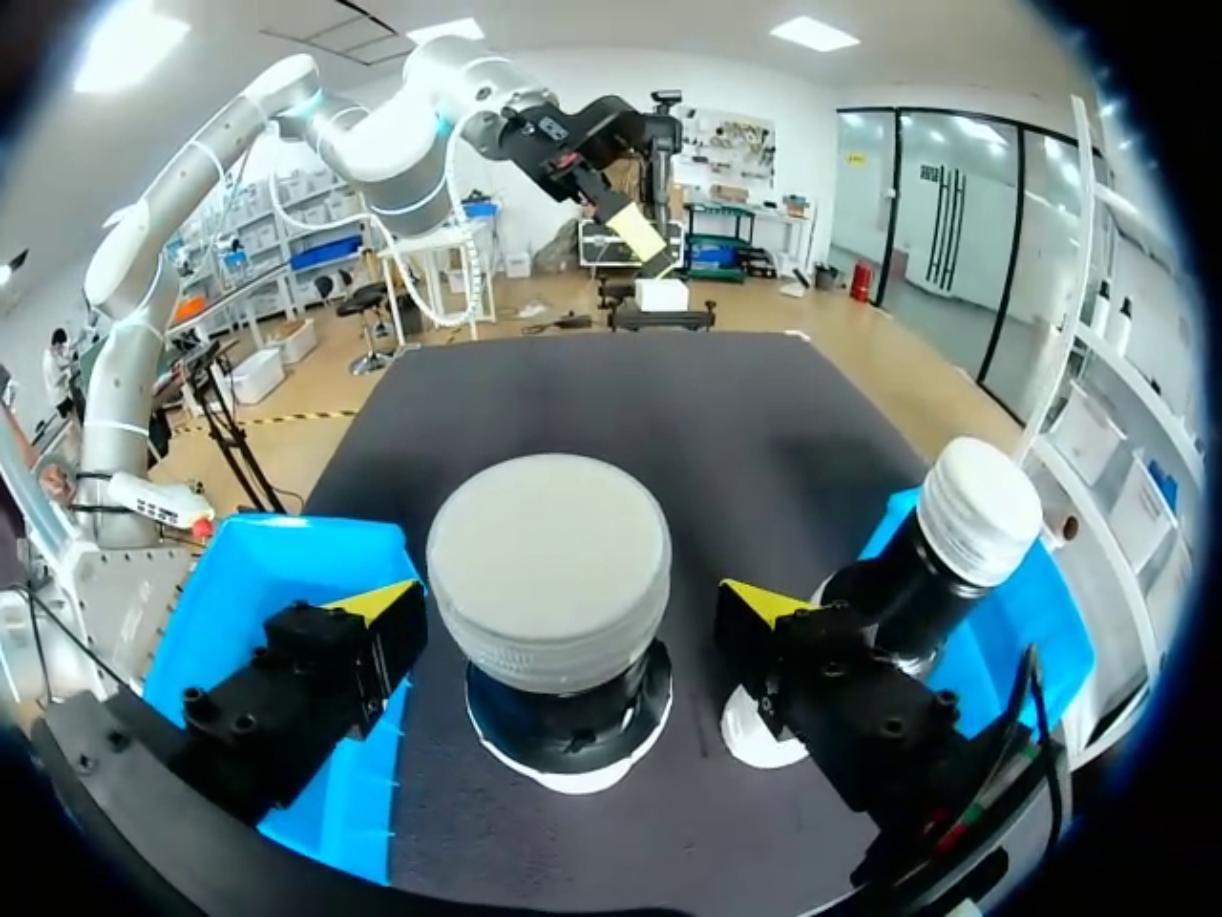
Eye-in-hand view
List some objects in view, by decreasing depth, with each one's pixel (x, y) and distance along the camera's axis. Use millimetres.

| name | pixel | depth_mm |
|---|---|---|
| white box | [518, 266] | 3538 |
| red fire extinguisher | [862, 279] | 3152 |
| blue plastic bin | [338, 249] | 3081 |
| white storage bin | [296, 341] | 2336 |
| white box | [652, 295] | 2269 |
| black stool | [371, 297] | 2055 |
| white storage bin | [260, 373] | 1948 |

